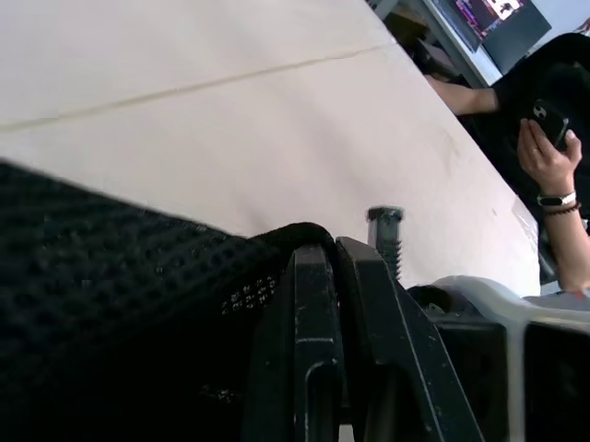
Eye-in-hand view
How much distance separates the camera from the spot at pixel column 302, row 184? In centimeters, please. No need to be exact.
About 27 centimetres from the camera.
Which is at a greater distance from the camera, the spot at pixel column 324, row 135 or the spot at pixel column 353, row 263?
The spot at pixel column 324, row 135 is the more distant one.
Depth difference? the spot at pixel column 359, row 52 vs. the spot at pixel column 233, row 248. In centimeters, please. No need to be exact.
It's 37 centimetres deeper.
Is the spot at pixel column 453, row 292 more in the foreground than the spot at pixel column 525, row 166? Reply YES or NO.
YES
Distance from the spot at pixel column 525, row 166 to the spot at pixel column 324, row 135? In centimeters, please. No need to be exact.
approx 51 centimetres
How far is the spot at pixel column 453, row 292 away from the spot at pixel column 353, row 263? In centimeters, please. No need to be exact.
It comes to 7 centimetres.
